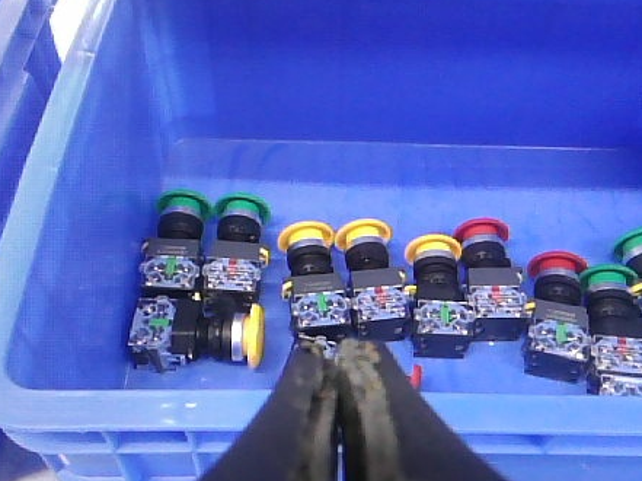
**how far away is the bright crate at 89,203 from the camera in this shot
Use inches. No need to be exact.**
About 14 inches.

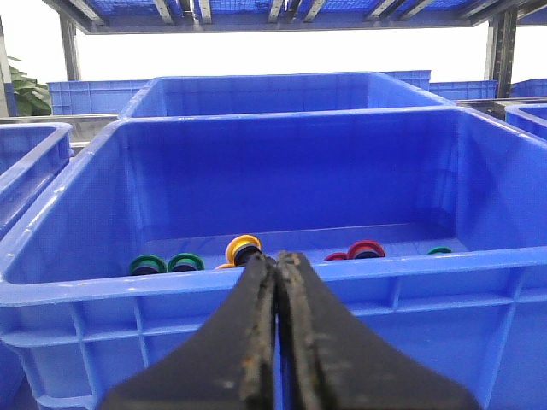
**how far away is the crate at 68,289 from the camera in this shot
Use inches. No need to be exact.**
About 8 inches.

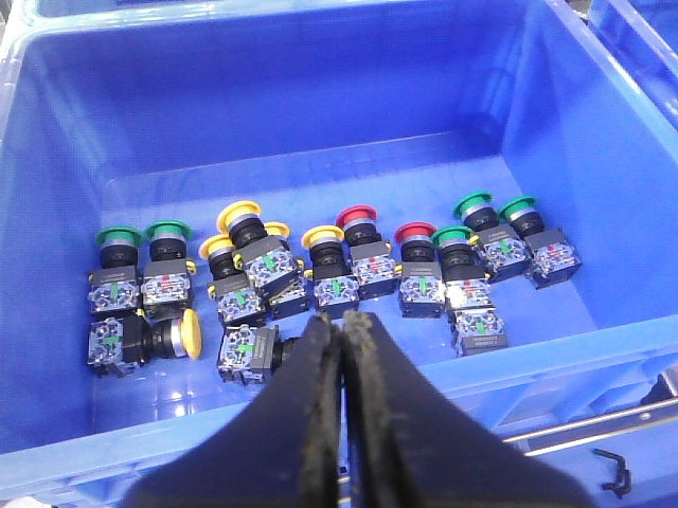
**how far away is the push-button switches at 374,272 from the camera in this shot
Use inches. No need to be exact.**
About 17 inches.

